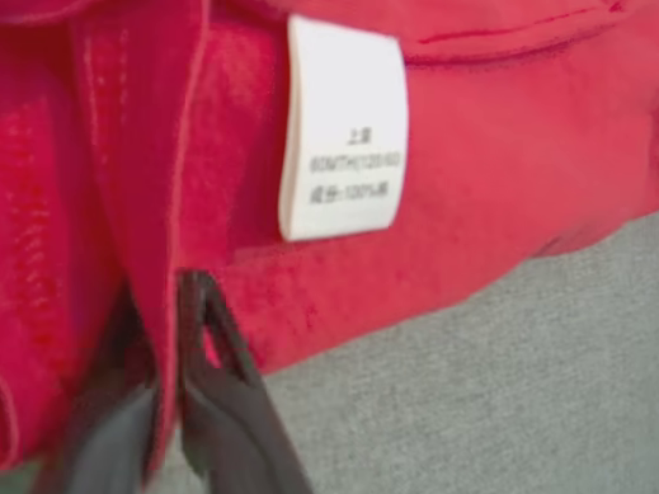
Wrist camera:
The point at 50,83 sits 8 cm from the camera.
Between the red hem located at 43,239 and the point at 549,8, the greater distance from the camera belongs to the point at 549,8.
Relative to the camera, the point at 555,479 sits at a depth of 19 cm.
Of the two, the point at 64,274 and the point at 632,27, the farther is the point at 632,27.
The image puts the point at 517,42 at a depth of 15 cm.
